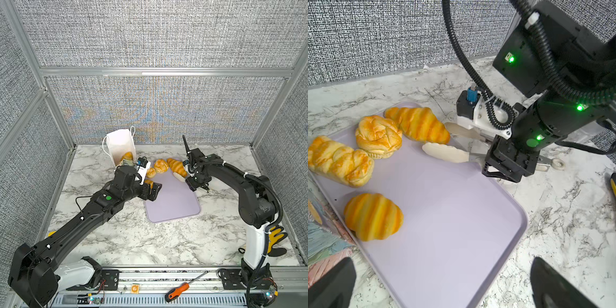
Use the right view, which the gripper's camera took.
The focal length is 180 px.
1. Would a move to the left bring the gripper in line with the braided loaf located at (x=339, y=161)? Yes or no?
yes
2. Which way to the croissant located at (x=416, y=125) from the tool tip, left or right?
left
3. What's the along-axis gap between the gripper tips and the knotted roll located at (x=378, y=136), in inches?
about 10 inches
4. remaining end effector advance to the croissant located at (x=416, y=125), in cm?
about 31 centimeters
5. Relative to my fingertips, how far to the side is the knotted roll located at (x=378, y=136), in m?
left by 0.11 meters
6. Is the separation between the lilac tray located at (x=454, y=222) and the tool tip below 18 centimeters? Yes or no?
no
